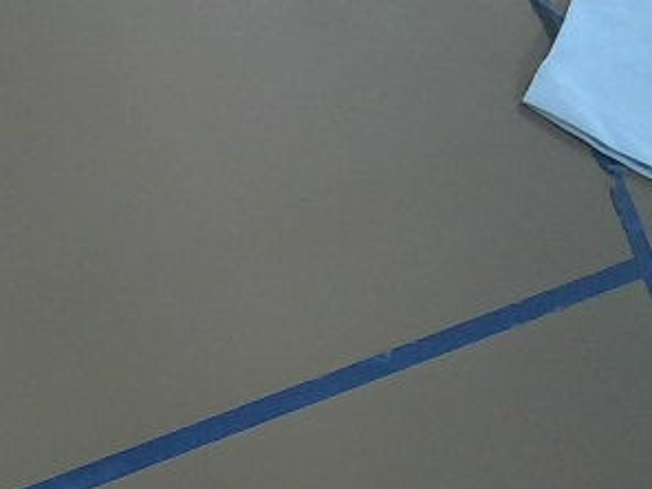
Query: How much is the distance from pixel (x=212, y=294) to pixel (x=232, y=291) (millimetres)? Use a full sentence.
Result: Taking depth into account, pixel (x=212, y=294) and pixel (x=232, y=291) are 9 mm apart.
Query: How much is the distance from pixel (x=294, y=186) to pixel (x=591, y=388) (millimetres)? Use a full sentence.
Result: Taking depth into account, pixel (x=294, y=186) and pixel (x=591, y=388) are 160 mm apart.
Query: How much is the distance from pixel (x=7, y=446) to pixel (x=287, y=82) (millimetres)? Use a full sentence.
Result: Taking depth into account, pixel (x=7, y=446) and pixel (x=287, y=82) are 200 mm apart.
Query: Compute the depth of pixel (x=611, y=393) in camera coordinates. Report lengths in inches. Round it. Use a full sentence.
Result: The range from the camera to pixel (x=611, y=393) is 19 in.
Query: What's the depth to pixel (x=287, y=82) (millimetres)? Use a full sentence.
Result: From the viewpoint of this photo, pixel (x=287, y=82) is 465 mm away.
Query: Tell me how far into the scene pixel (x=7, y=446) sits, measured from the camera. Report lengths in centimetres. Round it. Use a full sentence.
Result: Seen from the camera, pixel (x=7, y=446) lies at a depth of 40 cm.
